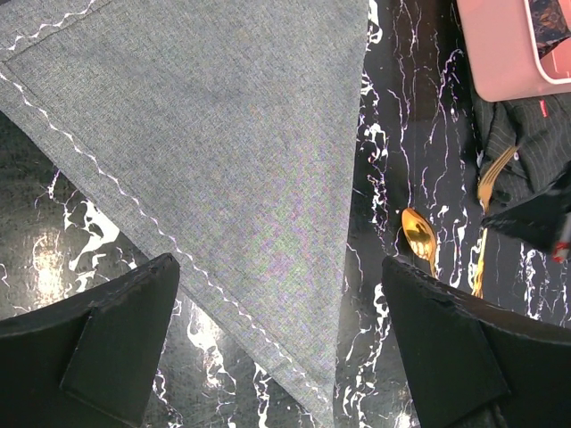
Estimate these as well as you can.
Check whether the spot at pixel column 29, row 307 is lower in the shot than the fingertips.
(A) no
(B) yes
B
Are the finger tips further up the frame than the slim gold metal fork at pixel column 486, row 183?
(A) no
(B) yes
A
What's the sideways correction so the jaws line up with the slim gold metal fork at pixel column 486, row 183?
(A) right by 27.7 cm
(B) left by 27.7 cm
A
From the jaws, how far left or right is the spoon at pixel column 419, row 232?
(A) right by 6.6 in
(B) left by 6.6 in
A
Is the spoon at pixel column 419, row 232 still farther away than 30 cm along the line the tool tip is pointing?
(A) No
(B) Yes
A
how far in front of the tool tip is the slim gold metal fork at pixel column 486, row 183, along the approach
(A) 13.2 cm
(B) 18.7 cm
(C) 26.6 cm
C
